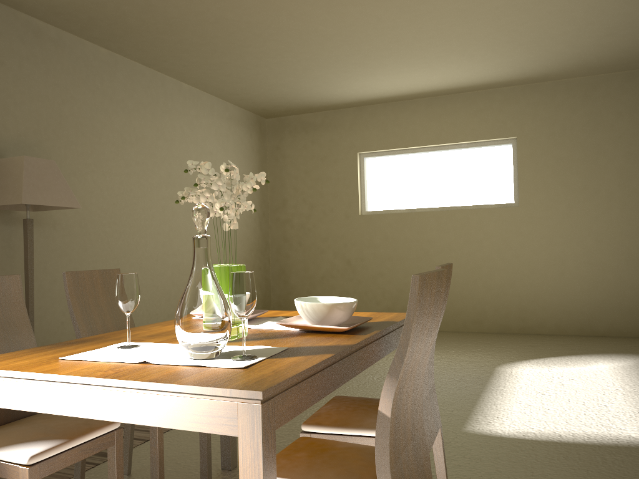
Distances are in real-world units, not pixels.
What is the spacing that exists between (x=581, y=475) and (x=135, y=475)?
2126 mm

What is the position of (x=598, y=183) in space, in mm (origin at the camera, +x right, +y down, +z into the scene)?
(3191, -645, 6324)

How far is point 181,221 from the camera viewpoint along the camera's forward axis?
19.9 ft

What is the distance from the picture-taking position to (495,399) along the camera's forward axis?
12.7ft

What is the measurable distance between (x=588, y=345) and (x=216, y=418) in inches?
218

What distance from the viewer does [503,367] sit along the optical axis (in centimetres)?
487

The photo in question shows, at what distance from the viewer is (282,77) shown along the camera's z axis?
611 cm

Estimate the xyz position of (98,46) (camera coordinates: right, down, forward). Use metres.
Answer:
(-2.01, -1.76, 5.04)

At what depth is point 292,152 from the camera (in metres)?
7.83

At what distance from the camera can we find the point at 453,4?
4375 mm

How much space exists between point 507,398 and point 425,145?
3.97 meters

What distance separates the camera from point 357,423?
1.92 metres

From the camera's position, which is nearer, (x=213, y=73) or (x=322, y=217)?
(x=213, y=73)

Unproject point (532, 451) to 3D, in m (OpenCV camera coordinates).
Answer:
(1.11, 1.10, 2.88)

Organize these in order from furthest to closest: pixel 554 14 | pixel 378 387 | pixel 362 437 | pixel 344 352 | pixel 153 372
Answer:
pixel 554 14 → pixel 378 387 → pixel 362 437 → pixel 344 352 → pixel 153 372

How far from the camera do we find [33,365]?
1.51 metres

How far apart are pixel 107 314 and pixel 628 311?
5.75 meters

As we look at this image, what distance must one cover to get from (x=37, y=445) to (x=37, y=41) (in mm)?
3731

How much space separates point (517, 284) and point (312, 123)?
11.3 feet

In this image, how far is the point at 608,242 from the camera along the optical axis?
628 centimetres

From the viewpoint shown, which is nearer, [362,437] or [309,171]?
[362,437]

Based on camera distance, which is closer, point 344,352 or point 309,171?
point 344,352

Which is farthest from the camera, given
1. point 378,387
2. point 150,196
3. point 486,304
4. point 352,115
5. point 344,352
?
point 352,115
